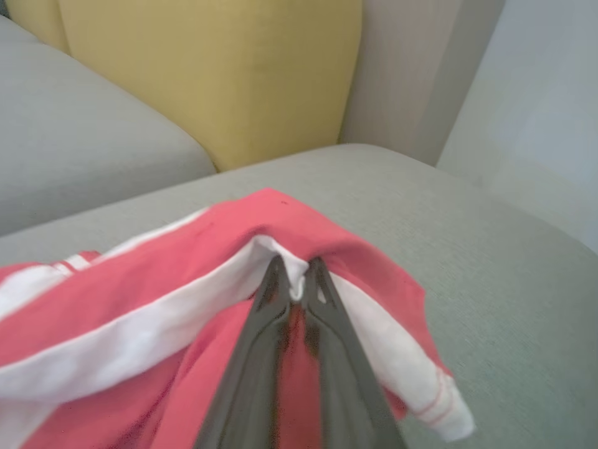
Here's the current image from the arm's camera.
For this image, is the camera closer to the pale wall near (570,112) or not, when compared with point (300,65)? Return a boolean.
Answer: false
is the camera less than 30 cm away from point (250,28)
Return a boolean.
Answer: false
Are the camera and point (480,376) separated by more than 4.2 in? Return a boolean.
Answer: true
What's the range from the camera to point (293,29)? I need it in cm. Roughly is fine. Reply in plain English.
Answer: The estimated depth of point (293,29) from the camera is 52 cm.
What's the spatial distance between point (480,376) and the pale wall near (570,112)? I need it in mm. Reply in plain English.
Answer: The estimated distance from the pale wall near (570,112) to point (480,376) is 712 mm.
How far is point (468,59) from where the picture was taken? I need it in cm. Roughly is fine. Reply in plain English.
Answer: The camera is separated from point (468,59) by 68 cm.
